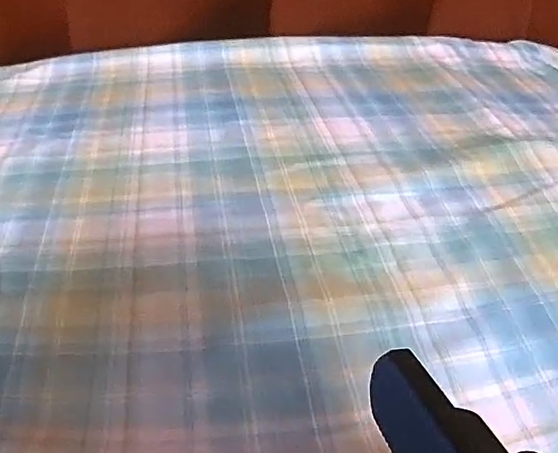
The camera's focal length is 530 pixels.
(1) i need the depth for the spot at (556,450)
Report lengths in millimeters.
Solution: 235 millimeters
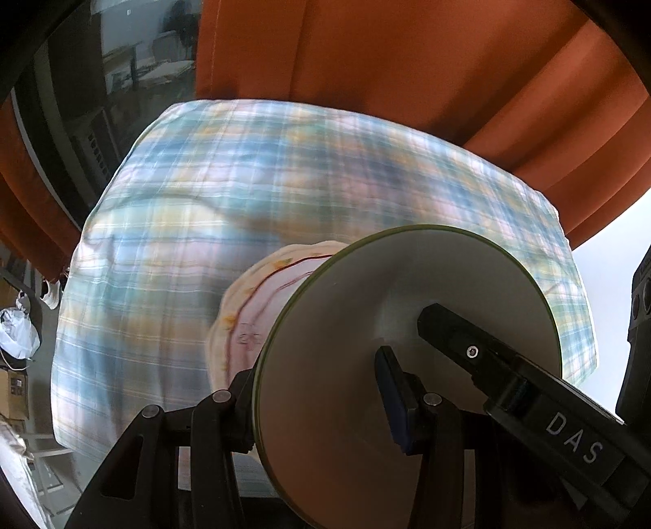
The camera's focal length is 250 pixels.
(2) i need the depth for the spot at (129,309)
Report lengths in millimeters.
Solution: 184 millimeters
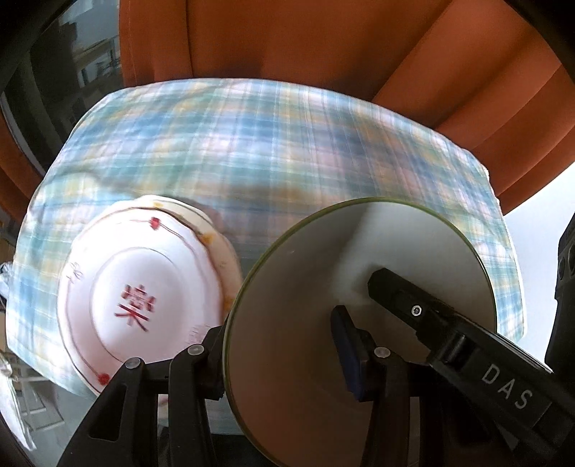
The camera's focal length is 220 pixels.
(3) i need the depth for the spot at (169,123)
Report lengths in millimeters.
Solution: 277 millimeters
